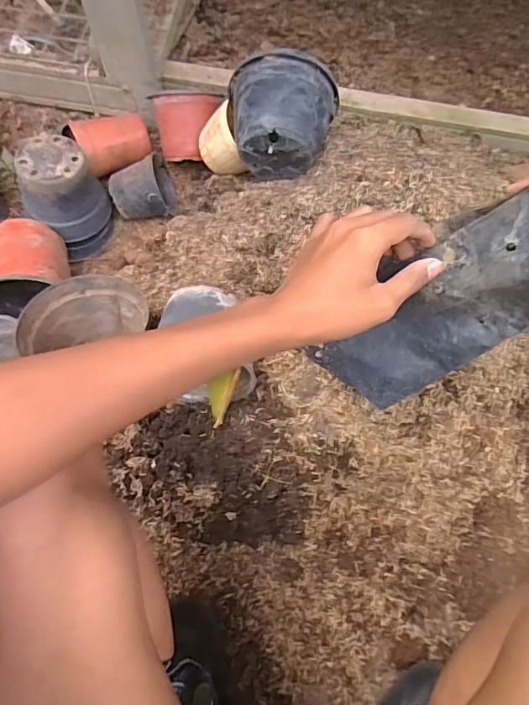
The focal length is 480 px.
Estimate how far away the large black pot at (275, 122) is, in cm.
60.4
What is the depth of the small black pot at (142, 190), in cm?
72.4
